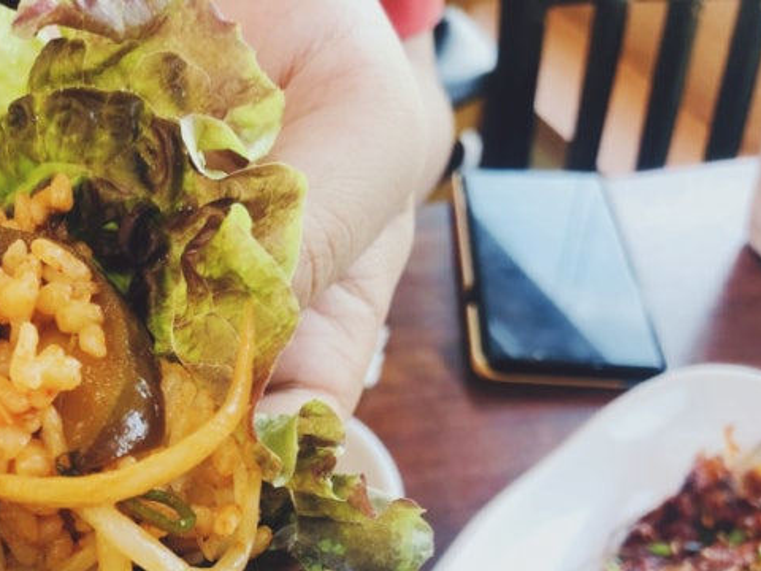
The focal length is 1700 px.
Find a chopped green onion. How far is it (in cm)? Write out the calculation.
Position in the image: (160, 511)
Edges: (121, 502), (194, 519)
Apparent size = √((194 - 121)² + (519 - 502)²) = 75 px
True size ≈ 1.4 cm
Depth = focal length · true size / apparent size = 1700 · 1.4 / 75 = 31.7 cm
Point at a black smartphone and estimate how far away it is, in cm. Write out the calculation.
Position in the image: (549, 281)
Edges: (484, 170), (614, 387)
Apparent size = √((614 - 484)² + (387 - 170)²) = 253 px
True size ≈ 8.3 cm
Depth = focal length · true size / apparent size = 1700 · 8.3 / 253 = 55.8 cm
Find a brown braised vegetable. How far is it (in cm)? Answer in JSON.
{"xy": [105, 379], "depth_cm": 32.4}
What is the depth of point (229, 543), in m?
0.33
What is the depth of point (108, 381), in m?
0.32
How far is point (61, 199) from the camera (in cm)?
33.7
